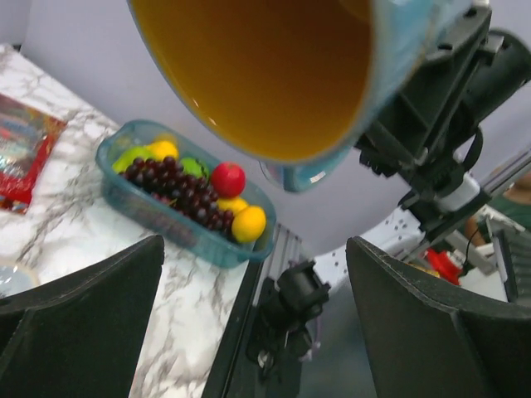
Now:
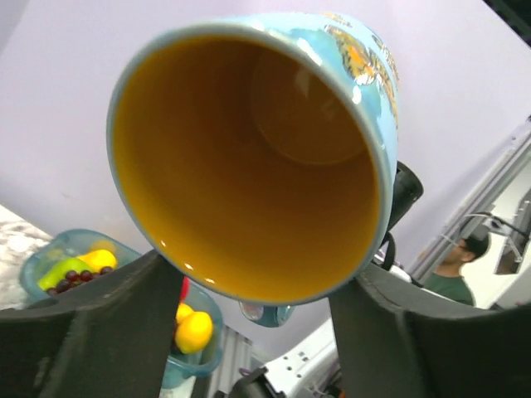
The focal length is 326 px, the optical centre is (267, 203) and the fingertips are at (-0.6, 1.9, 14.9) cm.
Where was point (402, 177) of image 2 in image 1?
[510, 56]
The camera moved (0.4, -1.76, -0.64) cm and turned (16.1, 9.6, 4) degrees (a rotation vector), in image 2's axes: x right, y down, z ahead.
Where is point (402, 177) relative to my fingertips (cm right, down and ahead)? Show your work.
In image 1: (510, 56)
Lens distortion: too large to triangulate
Depth by eye ≈ 31.6 cm
Right of the camera = (x − centre x) × depth ÷ focal length = (402 − 267) × 31.6 ÷ 326 = 13.1 cm
Down from the camera = (y − centre y) × depth ÷ focal length = (177 − 203) × 31.6 ÷ 326 = -2.5 cm
From the fingertips = (right, down, depth) − fingertips = (13.1, -2.5, 31.6) − (-0.6, 1.9, 14.9) = (13.7, -4.4, 16.7) cm
Between the fingers? no
